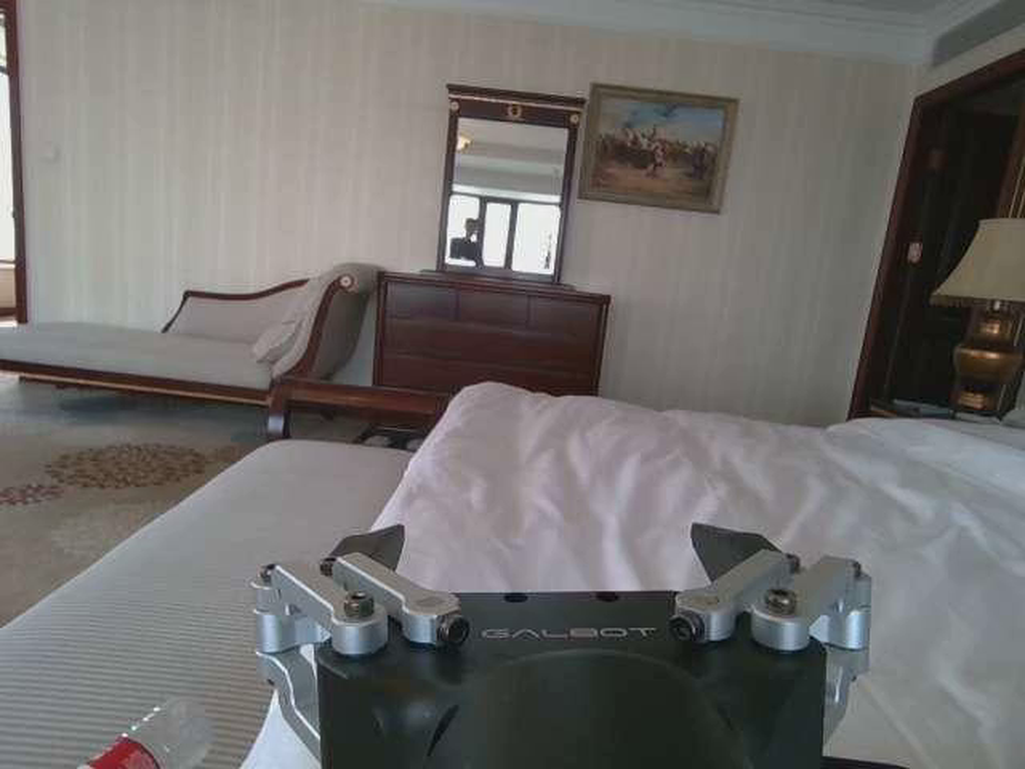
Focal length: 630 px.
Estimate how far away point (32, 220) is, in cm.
355.6
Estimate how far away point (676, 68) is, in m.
3.41
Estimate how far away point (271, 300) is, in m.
3.50
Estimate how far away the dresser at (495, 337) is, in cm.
316.4
